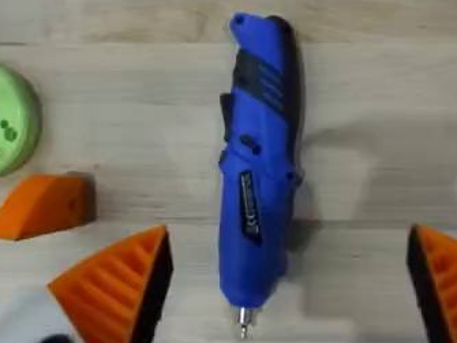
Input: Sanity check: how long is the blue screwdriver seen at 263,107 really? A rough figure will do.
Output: 198 millimeters
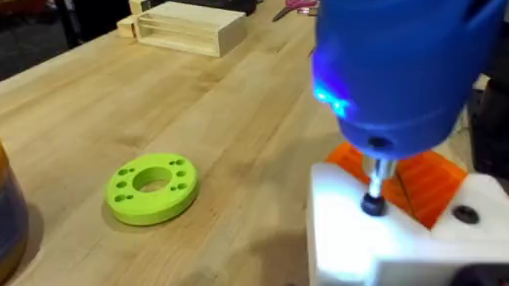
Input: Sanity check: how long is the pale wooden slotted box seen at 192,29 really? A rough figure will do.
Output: 210 millimeters
